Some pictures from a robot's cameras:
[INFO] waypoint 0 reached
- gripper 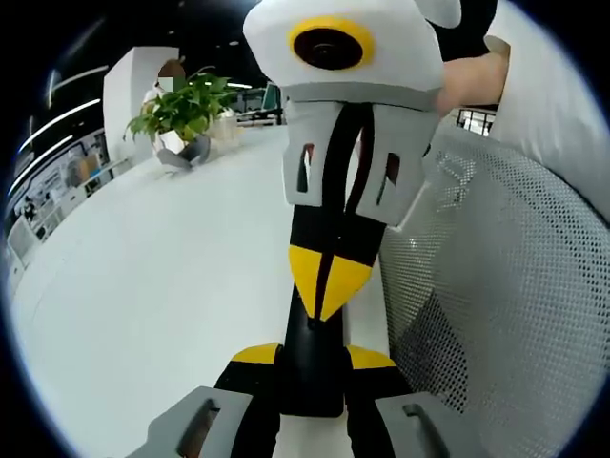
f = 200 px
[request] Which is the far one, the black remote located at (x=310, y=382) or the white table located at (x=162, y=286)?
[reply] The white table.
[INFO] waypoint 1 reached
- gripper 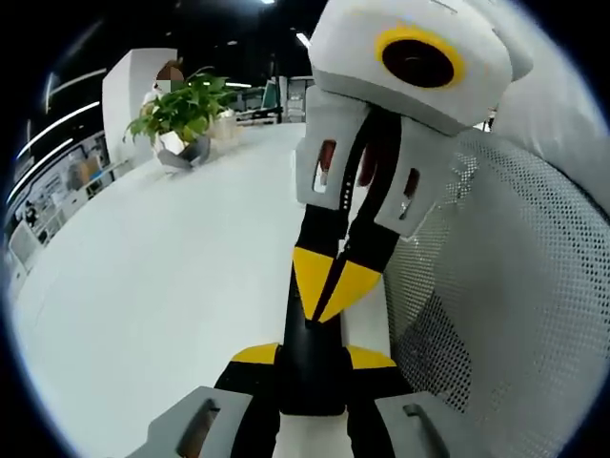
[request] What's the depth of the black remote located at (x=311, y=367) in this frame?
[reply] 9.9 cm.
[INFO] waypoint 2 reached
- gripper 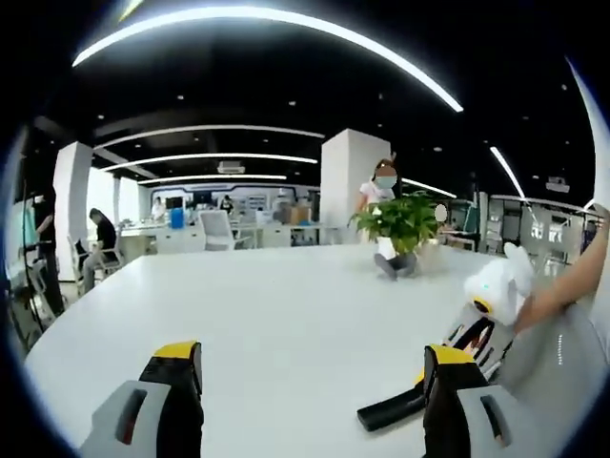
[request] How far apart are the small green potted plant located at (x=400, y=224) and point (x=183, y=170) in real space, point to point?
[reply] 530.5 cm.
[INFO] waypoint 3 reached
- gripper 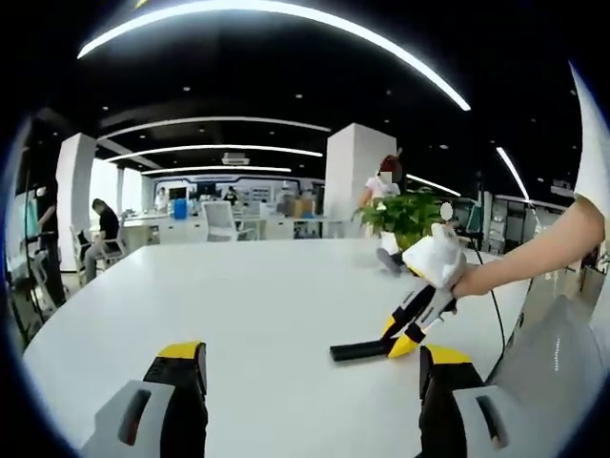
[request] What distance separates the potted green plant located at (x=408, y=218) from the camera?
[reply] 69.1 cm.
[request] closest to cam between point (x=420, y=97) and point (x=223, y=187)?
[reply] Point (x=420, y=97).
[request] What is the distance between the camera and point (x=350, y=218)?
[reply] 298.1 cm.
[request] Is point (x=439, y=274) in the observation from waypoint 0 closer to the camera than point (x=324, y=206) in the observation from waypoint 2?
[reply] Yep.
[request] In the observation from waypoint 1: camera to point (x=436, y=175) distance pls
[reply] 8.7 cm.
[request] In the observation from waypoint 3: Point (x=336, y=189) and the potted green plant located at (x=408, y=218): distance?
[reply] 271.7 cm.
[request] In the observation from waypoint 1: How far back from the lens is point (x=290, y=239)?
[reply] 21.8 cm.
